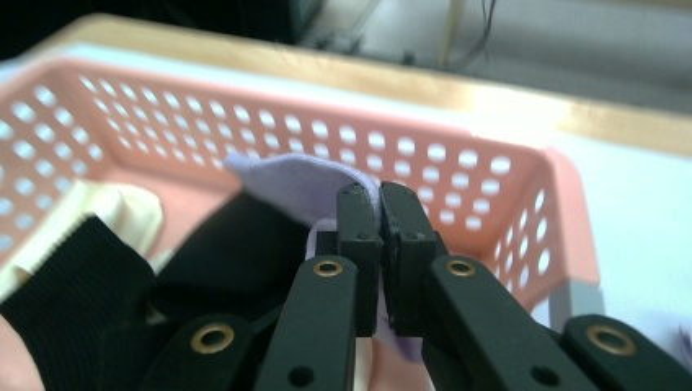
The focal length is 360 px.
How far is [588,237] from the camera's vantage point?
12.6 centimetres

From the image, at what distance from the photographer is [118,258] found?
17.5 cm

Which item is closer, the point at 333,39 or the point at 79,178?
the point at 79,178

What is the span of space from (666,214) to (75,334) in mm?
338

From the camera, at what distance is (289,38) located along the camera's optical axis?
137.8 centimetres

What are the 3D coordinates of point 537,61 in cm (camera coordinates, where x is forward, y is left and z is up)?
(147.4, -81.0, 56.8)

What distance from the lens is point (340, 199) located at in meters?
0.099

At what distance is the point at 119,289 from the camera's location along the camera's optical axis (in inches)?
6.70

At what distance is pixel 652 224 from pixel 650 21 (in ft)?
6.628

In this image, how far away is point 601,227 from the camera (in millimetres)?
220

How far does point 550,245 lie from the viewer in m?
0.134

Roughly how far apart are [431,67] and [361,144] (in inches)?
54.25

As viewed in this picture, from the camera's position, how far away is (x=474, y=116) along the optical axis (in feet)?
0.986

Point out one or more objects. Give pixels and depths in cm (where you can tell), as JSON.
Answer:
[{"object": "lavender sock", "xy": [286, 180]}, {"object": "black socks", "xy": [221, 261], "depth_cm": 17.1}, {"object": "cream sock", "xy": [115, 209], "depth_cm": 20.6}]

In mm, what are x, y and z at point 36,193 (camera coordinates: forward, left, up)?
(211, 185, 2)

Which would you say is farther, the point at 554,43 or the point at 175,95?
the point at 554,43

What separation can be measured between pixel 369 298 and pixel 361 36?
1643mm

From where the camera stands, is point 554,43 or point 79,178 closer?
point 79,178
